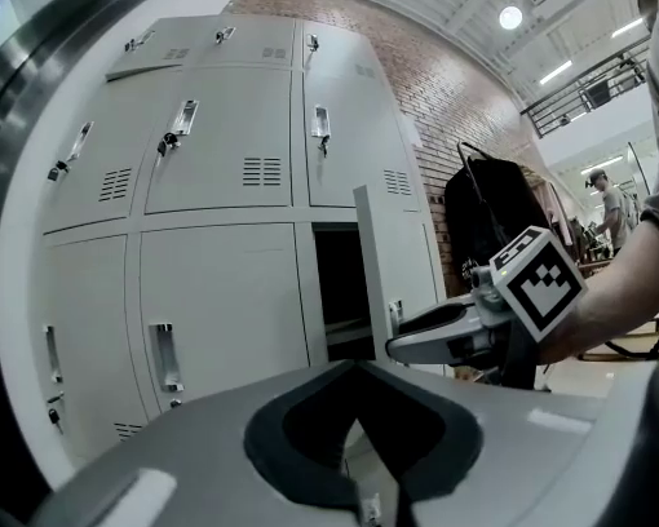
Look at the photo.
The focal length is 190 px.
Q: In this picture, how far from the camera is the point at column 194, row 190 (meters)?
A: Roughly 0.299 m from the viewpoint.
Q: Distance of the point at column 203, row 327 from the lens (meters)?
A: The point at column 203, row 327 sits about 0.270 m away.
Q: Quick one: depth of the point at column 278, row 237 (meters)?
A: I'd say 0.327 m.
Q: Could you estimate how far the point at column 344, row 169 is from the camera (meters)?
A: Maybe 0.387 m.
Q: Of the point at column 271, row 123 and the point at column 275, row 373, which has the smaller depth?
A: The point at column 275, row 373 is closest.
Q: The point at column 278, row 237 to the point at column 275, row 373, how far (meters)?
A: About 0.225 m.
Q: The point at column 203, row 327 from the point at column 271, row 123, distance (meters)?
A: It's about 0.410 m.
